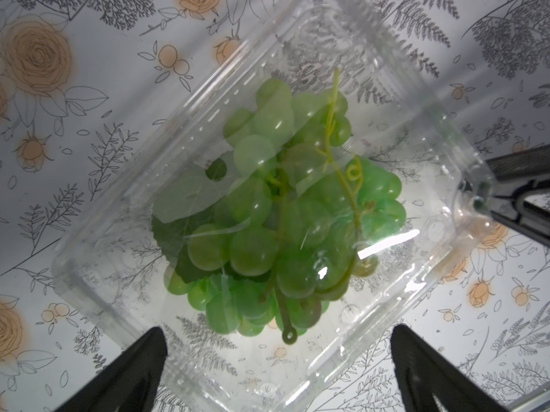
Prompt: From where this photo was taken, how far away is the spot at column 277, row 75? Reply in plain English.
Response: The depth at the spot at column 277, row 75 is 6.0 inches.

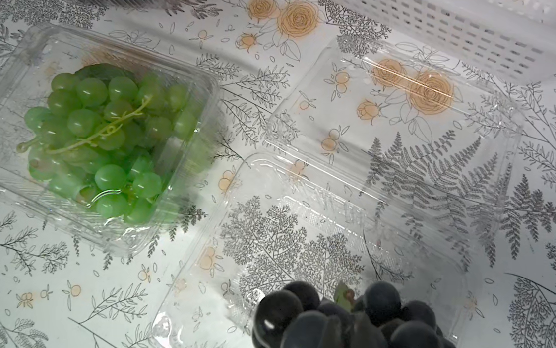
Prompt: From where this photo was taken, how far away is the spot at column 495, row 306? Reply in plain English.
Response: The depth at the spot at column 495, row 306 is 8.7 inches.

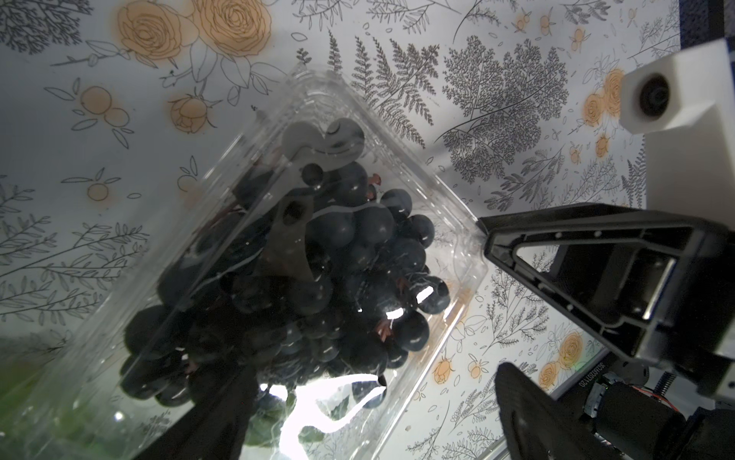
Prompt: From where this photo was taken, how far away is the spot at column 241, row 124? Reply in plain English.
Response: The depth at the spot at column 241, row 124 is 6.0 inches.

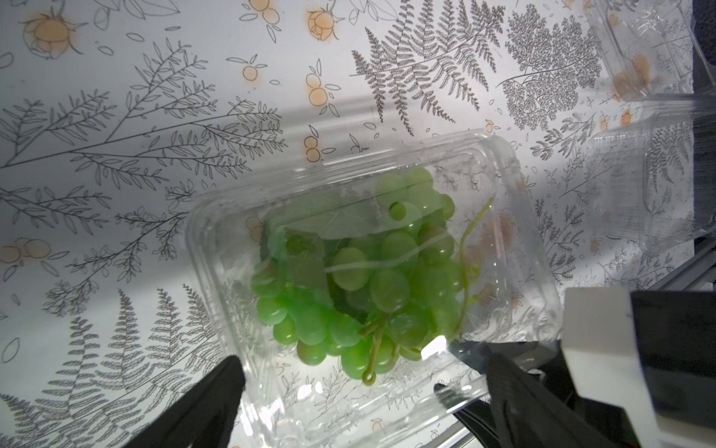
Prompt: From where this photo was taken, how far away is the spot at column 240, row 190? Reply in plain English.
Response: The depth at the spot at column 240, row 190 is 6.3 inches.

